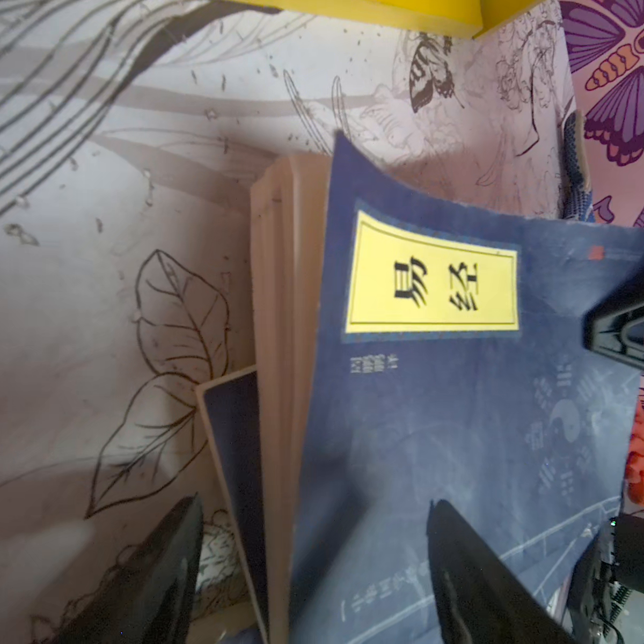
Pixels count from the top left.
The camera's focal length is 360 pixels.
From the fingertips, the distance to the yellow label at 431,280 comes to 7.5 cm.
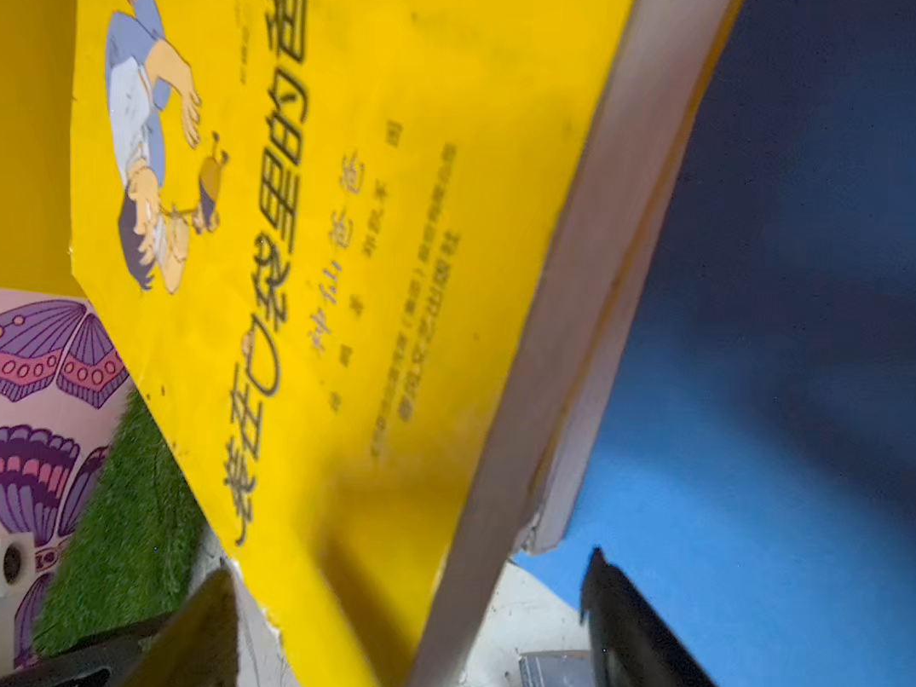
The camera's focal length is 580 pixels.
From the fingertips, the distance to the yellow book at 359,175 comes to 6.6 cm.
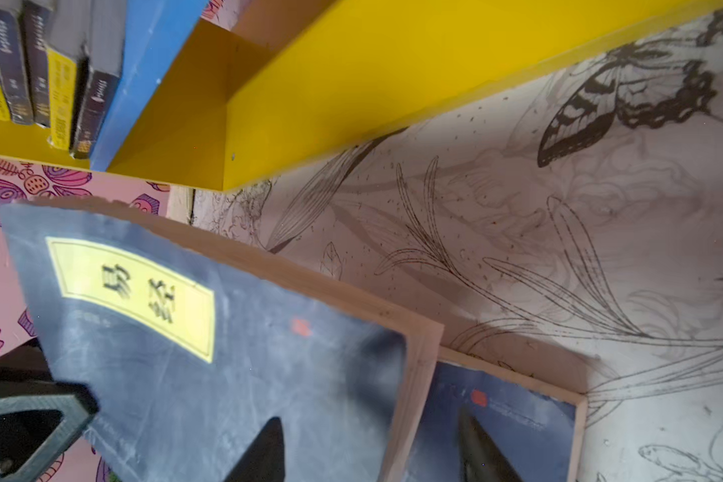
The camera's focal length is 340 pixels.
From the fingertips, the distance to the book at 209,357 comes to 7.9 cm.
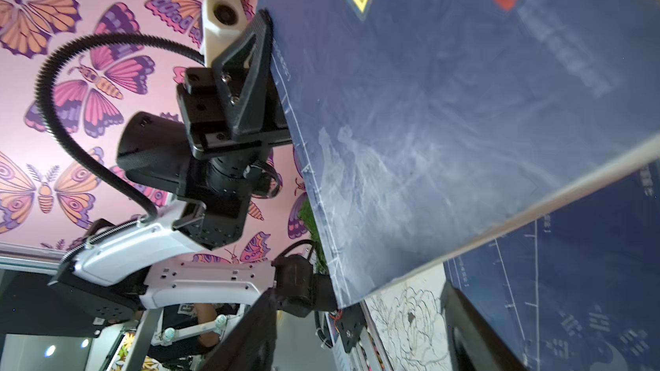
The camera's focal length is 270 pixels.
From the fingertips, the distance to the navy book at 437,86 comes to 7.4 cm.
